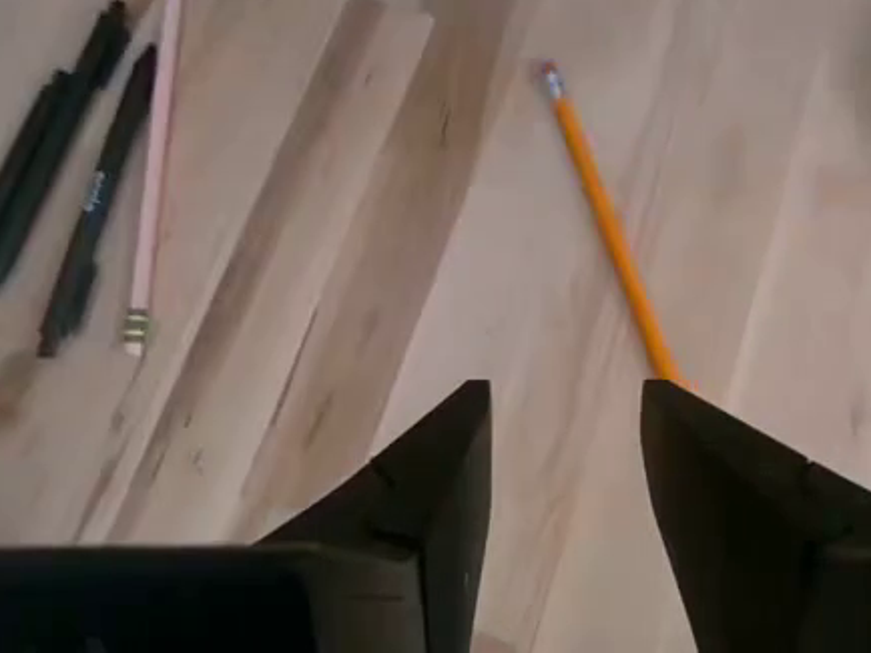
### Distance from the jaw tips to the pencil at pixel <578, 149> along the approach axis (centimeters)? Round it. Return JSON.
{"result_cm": 21}

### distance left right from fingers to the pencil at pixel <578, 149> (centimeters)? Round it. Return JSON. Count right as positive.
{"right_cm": 2}

